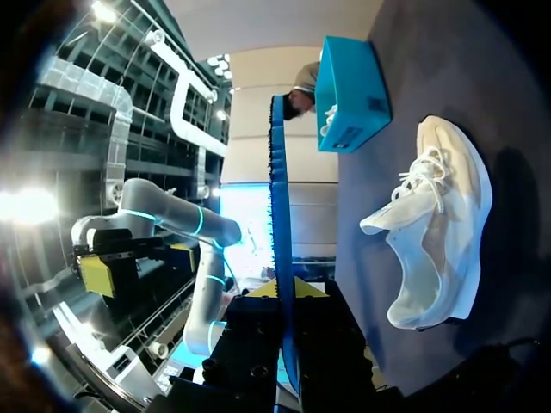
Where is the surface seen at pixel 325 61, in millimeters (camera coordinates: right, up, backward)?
(132, 520, -457)

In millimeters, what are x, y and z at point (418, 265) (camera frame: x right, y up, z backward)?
(178, -73, -191)

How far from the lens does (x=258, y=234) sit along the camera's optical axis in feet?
6.32

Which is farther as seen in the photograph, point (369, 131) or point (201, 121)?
point (201, 121)

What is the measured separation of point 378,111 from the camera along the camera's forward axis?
1.134ft

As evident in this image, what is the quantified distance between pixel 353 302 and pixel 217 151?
695.3 centimetres

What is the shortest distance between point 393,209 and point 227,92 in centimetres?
744.9

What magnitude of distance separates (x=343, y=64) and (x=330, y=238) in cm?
205.7

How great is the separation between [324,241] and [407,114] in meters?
2.05

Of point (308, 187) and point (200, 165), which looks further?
point (200, 165)

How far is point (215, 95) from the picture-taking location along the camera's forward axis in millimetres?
5411

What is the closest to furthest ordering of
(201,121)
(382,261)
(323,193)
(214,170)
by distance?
(382,261), (323,193), (201,121), (214,170)

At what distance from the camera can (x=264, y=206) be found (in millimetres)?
1927

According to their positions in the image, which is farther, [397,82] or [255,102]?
[255,102]

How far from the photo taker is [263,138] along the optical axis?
86.02 inches

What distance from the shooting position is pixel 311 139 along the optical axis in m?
2.17

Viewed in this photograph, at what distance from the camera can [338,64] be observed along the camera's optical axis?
33.9cm

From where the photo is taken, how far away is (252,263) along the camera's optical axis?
6.295ft

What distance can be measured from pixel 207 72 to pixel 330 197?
6.25 m

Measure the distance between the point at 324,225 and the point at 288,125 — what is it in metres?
1.38

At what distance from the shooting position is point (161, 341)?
422.8 cm

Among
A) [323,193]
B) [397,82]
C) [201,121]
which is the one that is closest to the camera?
[397,82]

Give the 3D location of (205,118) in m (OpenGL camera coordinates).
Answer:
(-3.126, 3.552, -5.718)
